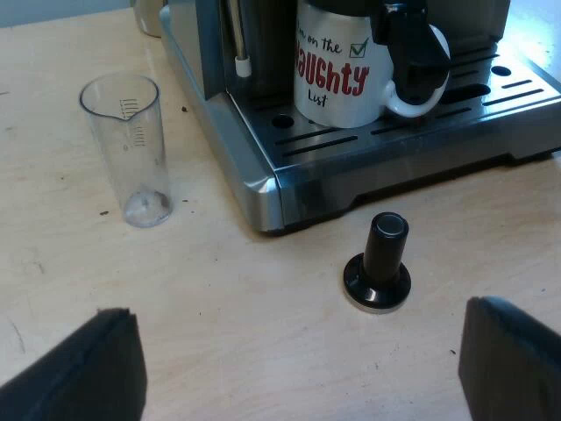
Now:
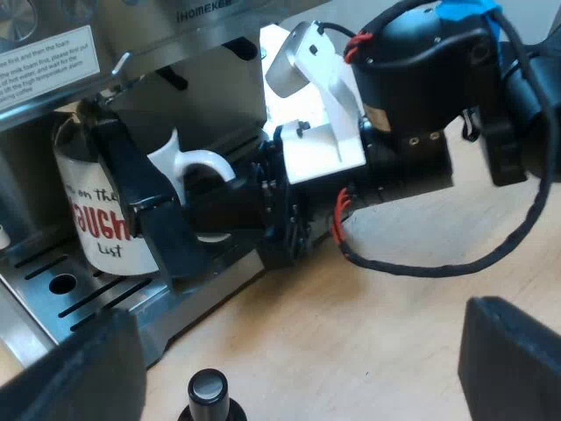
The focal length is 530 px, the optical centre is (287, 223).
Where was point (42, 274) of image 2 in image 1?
[267, 111]
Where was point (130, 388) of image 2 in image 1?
on the gripper
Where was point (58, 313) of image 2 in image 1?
[275, 141]
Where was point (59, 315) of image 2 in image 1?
[275, 143]
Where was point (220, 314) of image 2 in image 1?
[405, 198]
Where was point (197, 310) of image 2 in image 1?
[389, 181]
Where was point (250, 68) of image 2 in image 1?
out of view
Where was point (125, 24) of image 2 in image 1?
out of view
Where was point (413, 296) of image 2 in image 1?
out of view
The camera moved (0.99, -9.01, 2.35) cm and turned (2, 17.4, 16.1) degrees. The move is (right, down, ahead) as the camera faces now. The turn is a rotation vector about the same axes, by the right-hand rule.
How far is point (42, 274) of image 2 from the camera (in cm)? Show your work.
Same point in image 1: (267, 111)
Lens distortion: small
Corrected for the turn = (267, 111) rotated by (-2, -17.4, -16.1) degrees = (71, 157)
Disparity in y = 157 - 274 = -117 px
Pixels from centre = 157 - 223 = -66 px
Depth = (focal length × move down - pixels from centre × move ahead) / disparity = (530 × (-9.01) - (-66) × 2.35) / (-117) = (-4775.3 - (-155.1)) / (-117) = -4620.2 / (-117) = 39.5 cm
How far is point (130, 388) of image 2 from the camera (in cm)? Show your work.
Same point in image 1: it moves with the camera, so can't triangulate
Estimated depth ≈ 11.1 cm
